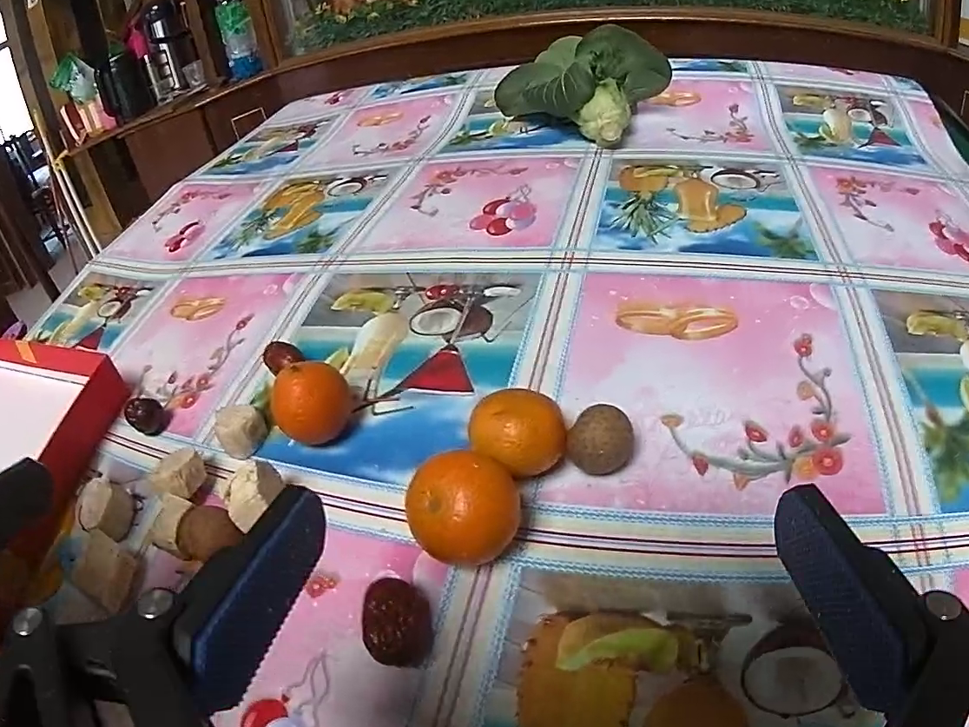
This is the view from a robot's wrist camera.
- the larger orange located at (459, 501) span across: 1.2 inches
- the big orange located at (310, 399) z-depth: 7.0 inches
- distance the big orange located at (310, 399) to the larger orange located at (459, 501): 3.1 inches
